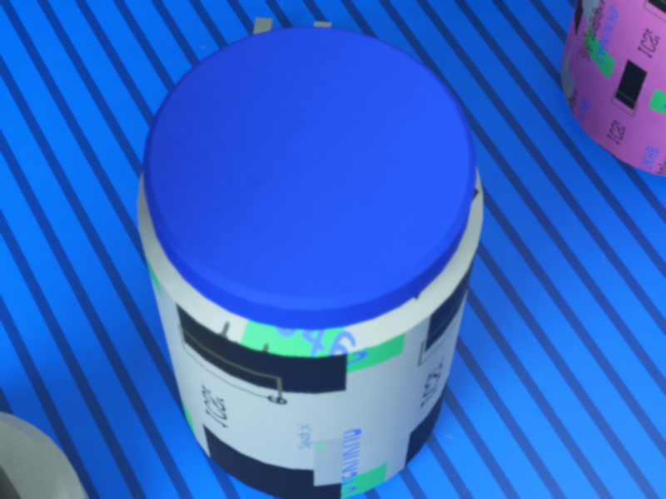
between pixel column 484, row 199 and the jar at pixel column 310, row 254 which is further from camera
1: the jar at pixel column 310, row 254 2: pixel column 484, row 199
2: pixel column 484, row 199
Find the depth of pixel column 665, row 61.
1: 32.6 in 2: 16.2 in 3: 65.4 in
2: 16.2 in
Depth to pixel column 412, row 274, please.
1: 11.6 in 2: 5.4 in
1: 11.6 in
How far from the camera would you say pixel column 190, row 142 is?
1: 18.6 in 2: 12.2 in
2: 12.2 in
